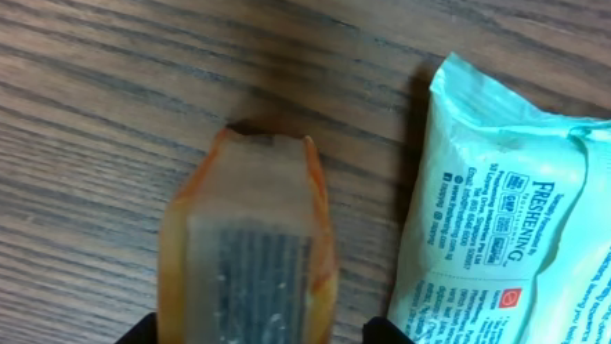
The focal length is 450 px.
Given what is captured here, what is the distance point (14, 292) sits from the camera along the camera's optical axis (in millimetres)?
124

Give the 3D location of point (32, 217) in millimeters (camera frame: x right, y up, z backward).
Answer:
(-75, -13, -118)

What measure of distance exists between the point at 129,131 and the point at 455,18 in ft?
0.278

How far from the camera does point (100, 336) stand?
129mm

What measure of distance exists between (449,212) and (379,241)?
0.029 m

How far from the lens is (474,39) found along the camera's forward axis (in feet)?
0.360

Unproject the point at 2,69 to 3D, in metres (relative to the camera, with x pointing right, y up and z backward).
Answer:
(-0.076, 0.026, -0.106)

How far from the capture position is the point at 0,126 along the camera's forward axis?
0.110m

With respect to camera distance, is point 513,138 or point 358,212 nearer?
point 513,138

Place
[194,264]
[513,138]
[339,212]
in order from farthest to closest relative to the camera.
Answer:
[339,212] → [513,138] → [194,264]

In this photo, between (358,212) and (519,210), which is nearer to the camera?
(519,210)

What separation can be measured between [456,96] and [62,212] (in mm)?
104

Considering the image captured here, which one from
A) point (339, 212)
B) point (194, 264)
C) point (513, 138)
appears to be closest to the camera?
point (194, 264)

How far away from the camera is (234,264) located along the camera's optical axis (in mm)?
71

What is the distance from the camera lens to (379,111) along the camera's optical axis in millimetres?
114

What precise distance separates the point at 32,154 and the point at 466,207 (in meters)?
0.108

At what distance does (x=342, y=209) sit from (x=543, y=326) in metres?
0.054

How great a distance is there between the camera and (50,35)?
0.105 meters

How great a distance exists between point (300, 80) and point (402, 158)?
3.3 centimetres

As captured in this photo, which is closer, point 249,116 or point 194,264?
point 194,264

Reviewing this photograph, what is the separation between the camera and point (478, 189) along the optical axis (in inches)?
3.79

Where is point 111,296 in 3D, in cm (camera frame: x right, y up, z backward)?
(-5.6, -3.6, -12.6)

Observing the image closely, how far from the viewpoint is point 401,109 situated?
0.114m
